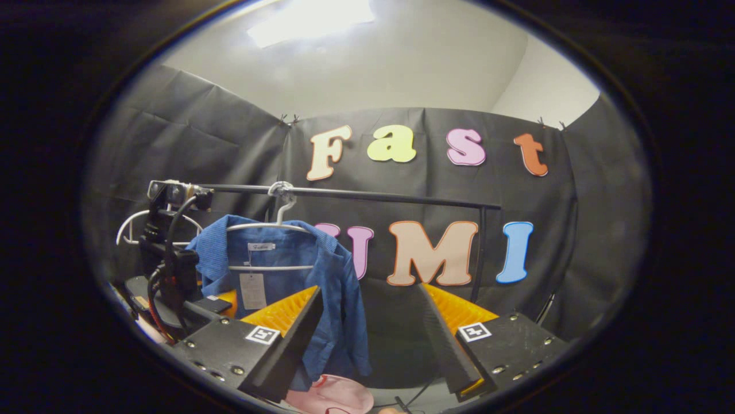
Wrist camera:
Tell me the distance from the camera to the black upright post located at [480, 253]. Looks like 38.3 centimetres.
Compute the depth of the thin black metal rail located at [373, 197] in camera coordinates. Close to 36.6 centimetres.
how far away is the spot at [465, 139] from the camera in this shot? The depth is 78.6 centimetres.
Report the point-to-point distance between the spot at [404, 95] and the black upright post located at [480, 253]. It's about 133.9 centimetres.
